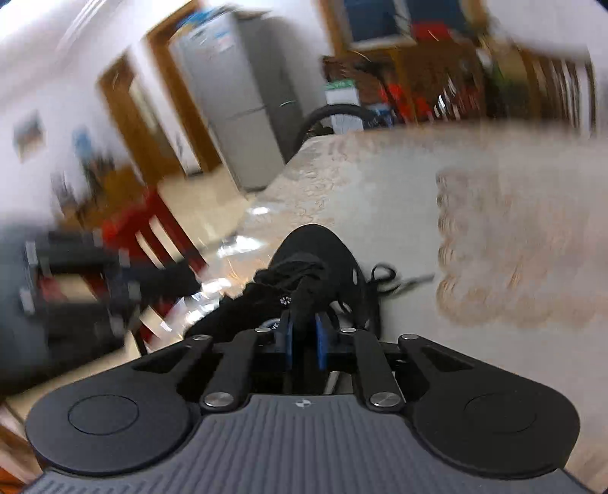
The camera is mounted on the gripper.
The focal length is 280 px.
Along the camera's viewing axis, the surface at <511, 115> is 107.3 centimeters out.
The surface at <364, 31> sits 177.7 centimeters from the camera.
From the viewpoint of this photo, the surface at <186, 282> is 21.2 centimeters away.
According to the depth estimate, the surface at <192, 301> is 35.0 centimeters from the camera.
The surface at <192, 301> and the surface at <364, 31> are 240.7 centimeters apart.
